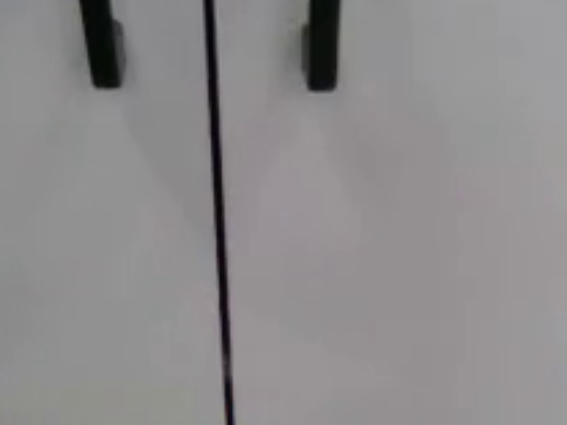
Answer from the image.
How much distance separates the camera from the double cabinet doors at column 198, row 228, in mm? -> about 393 millimetres
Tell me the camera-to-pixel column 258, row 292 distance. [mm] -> about 416 millimetres
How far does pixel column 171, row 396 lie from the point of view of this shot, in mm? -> about 450 millimetres
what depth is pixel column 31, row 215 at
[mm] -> about 383 millimetres
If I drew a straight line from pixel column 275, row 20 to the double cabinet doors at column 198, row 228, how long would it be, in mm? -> about 99 millimetres
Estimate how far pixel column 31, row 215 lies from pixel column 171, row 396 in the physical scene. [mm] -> about 124 millimetres
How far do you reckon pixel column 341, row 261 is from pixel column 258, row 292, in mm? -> about 41 millimetres
